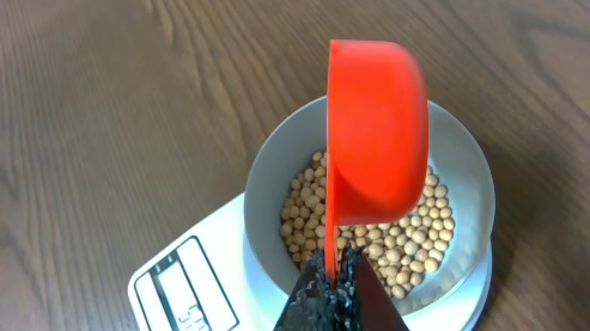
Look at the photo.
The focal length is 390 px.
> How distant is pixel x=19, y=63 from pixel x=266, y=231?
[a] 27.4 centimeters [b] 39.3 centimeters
b
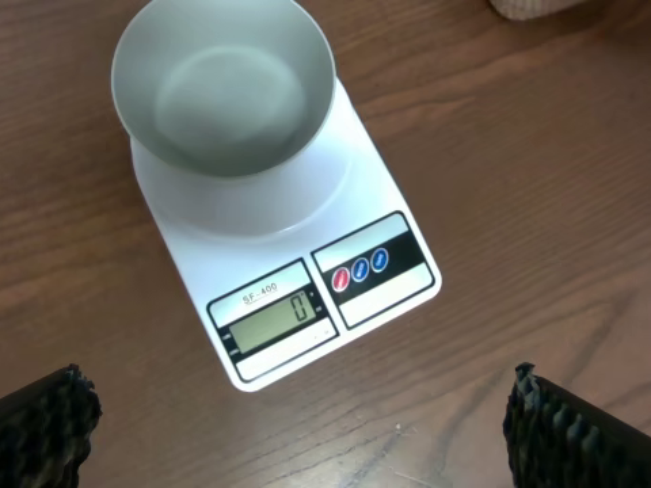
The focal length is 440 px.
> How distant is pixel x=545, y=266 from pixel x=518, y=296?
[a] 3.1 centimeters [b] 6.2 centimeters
a
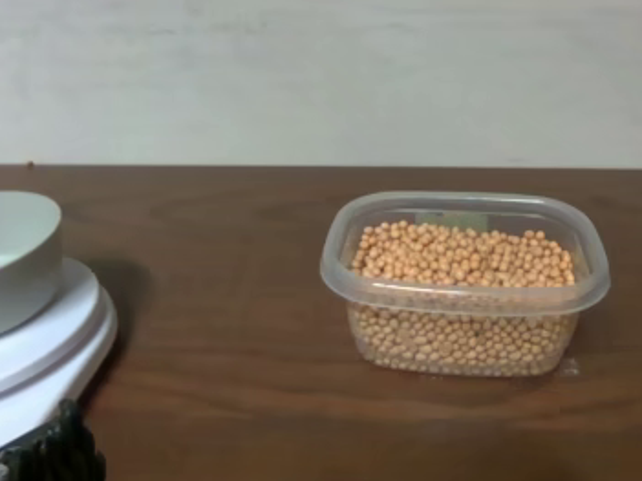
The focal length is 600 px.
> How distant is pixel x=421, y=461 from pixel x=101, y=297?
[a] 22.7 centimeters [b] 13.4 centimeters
a
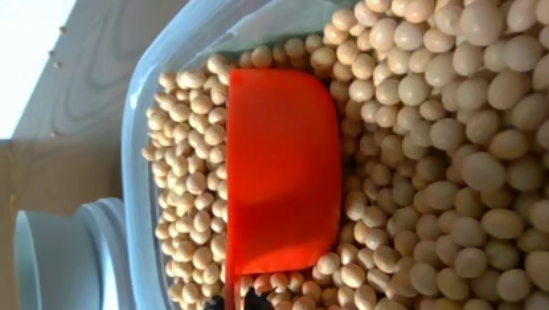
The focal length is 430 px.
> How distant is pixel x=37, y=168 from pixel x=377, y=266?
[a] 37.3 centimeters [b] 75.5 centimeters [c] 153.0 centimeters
b
